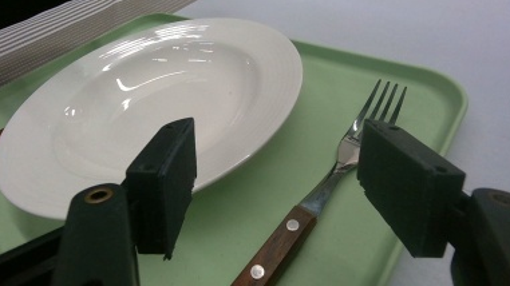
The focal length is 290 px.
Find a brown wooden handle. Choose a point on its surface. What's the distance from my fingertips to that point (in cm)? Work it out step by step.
Where the fingertips would meet: pixel (274, 142), depth ≈ 11.2 cm
Brown wooden handle: pixel (263, 271), depth ≈ 12.7 cm
Ahead = object depth - fingertip depth = 12.7 - 11.2 = 1.5 cm
Right of the fingertips ≈ -0.4 cm
Down from the fingertips ≈ 5.8 cm
Straight-line distance = √(ahead² + right² + down²) = √(1.5² + (-0.4)² + 5.8²) = 6.0 cm
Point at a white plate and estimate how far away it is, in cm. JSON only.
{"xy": [210, 70], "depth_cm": 25.6}
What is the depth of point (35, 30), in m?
0.46
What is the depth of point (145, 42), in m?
0.27
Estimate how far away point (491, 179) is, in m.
0.15
